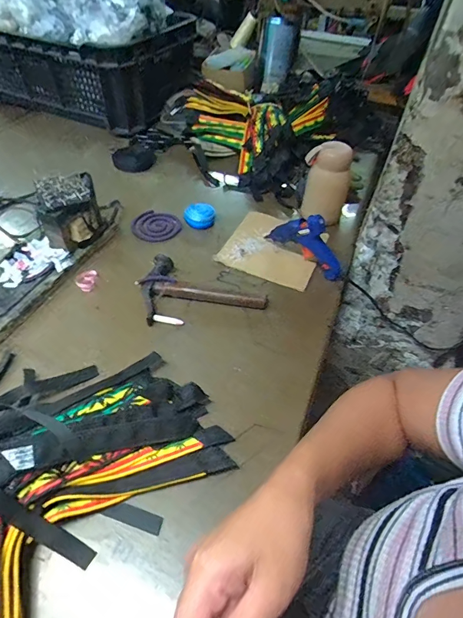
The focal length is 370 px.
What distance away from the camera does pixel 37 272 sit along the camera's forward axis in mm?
569

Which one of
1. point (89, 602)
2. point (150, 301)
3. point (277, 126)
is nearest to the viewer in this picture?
point (89, 602)

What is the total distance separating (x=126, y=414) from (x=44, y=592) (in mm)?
165

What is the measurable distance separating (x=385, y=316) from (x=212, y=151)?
0.542 metres

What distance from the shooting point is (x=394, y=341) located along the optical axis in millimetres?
673

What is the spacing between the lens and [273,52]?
113.0cm

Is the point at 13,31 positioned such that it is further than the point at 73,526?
Yes

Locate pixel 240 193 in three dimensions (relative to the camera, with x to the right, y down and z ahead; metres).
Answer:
(0.018, -0.243, 0.786)

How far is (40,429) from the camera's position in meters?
0.372

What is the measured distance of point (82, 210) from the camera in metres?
0.575

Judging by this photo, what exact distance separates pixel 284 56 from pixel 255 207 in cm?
67.7

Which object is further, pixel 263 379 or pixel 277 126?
pixel 277 126

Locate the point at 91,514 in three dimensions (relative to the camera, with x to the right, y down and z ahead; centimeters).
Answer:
(-13.8, 20.2, 36.9)

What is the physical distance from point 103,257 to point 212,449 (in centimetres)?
37.8

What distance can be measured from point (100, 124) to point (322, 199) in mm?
638

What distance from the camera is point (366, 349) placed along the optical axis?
715 mm

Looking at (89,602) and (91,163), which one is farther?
(91,163)

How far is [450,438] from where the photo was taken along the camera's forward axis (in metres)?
0.287

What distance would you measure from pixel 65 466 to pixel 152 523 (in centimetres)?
10.4

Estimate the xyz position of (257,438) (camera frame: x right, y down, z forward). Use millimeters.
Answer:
(30, 150, 434)

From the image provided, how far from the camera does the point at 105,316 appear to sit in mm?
542

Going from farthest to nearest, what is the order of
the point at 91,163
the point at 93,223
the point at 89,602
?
the point at 91,163 > the point at 93,223 > the point at 89,602

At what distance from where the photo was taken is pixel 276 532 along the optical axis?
0.218 metres
